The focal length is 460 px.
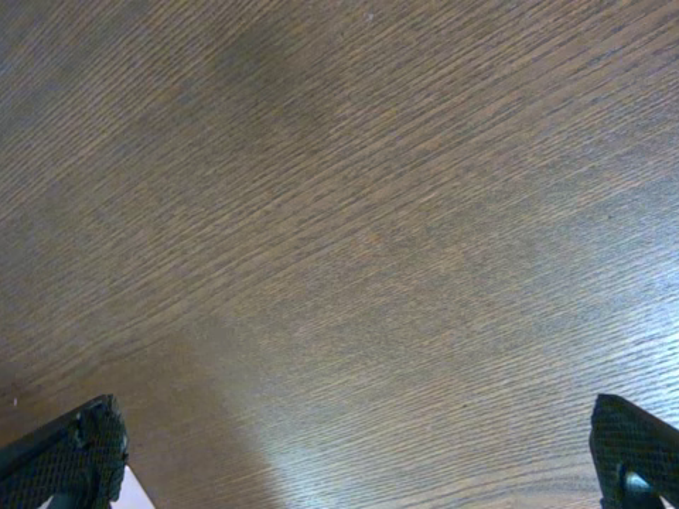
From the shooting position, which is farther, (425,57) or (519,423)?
(519,423)

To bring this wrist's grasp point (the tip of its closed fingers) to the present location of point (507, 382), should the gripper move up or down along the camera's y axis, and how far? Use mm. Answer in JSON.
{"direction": "down", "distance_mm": 27}

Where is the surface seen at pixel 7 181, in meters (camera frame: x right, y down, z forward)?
(-0.190, -0.042, 0.263)

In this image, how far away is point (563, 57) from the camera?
0.580 feet

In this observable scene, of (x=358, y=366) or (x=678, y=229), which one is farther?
(x=358, y=366)

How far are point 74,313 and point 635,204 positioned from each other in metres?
0.301

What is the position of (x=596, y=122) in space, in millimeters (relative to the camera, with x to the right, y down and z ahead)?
(103, -53, 180)

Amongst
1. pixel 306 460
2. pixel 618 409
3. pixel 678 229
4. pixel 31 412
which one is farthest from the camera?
pixel 31 412

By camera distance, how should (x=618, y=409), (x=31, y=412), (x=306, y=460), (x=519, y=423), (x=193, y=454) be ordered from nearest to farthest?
(x=618, y=409) < (x=519, y=423) < (x=306, y=460) < (x=193, y=454) < (x=31, y=412)

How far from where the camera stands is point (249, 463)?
27.4 centimetres

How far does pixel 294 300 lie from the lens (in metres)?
0.236

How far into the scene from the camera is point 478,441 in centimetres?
23.2

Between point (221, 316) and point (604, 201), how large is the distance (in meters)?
0.193

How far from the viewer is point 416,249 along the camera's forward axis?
213mm

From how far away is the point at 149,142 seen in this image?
0.233 m

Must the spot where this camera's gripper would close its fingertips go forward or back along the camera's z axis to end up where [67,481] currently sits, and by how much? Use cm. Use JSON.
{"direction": "back", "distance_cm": 1.7}

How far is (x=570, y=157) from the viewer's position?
18.6cm

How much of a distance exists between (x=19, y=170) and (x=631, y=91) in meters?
0.306

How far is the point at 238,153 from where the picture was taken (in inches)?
8.77

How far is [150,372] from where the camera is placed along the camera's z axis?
0.900 ft

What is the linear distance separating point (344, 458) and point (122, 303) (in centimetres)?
15.4

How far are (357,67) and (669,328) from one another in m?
0.176

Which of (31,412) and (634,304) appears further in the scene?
(31,412)

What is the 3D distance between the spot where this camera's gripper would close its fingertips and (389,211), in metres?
0.130

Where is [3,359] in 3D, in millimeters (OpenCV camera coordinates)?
(-222, 70, 304)

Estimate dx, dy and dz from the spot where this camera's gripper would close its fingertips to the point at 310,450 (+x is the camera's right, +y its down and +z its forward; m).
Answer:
(-0.018, 0.077, 0.165)

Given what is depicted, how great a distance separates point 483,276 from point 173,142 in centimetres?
16.4
